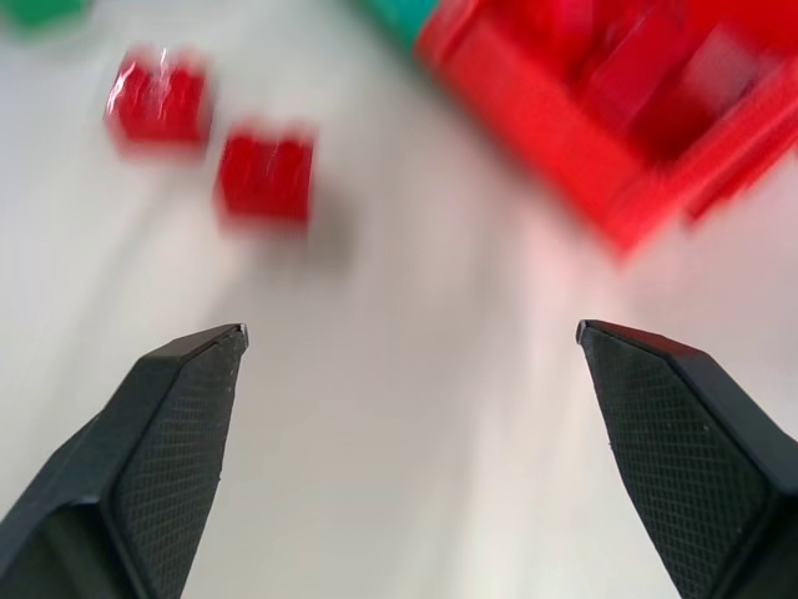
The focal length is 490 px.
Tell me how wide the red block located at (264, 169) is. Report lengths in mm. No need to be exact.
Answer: Roughly 32 mm.
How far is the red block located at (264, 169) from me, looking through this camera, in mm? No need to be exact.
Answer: Its depth is about 175 mm.
